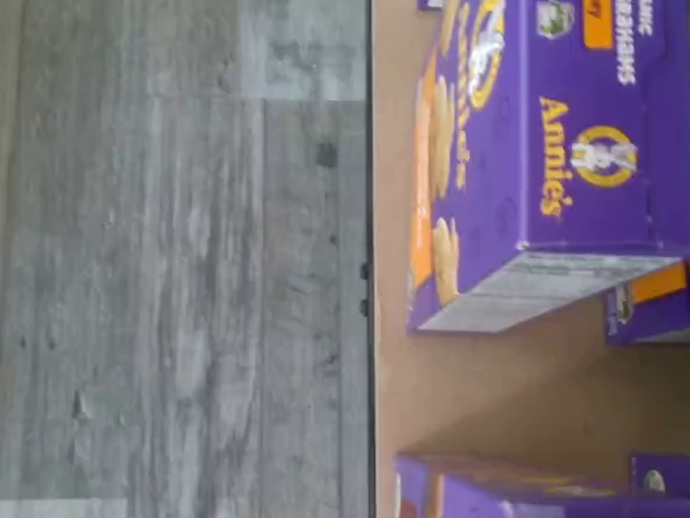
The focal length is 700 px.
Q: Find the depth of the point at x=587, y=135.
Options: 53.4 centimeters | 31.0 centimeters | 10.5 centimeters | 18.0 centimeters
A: 18.0 centimeters
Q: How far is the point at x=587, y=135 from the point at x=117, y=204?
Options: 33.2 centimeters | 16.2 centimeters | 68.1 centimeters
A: 33.2 centimeters
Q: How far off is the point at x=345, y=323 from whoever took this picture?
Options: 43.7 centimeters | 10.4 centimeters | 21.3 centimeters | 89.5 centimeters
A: 43.7 centimeters
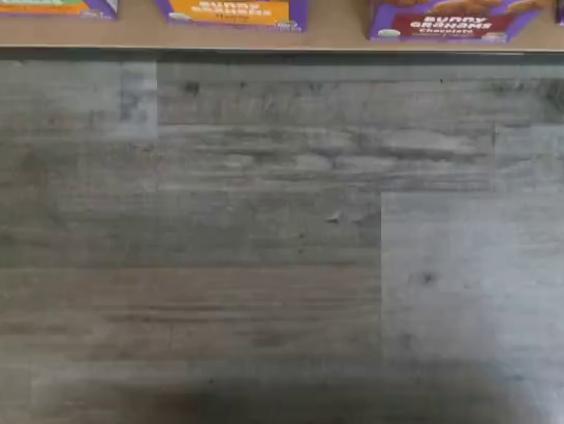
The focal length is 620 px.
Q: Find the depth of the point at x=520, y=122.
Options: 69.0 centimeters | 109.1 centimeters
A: 69.0 centimeters
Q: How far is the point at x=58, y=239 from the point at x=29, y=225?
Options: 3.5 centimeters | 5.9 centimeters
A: 3.5 centimeters
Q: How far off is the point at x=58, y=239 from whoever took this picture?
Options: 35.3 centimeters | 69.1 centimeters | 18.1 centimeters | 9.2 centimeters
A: 69.1 centimeters
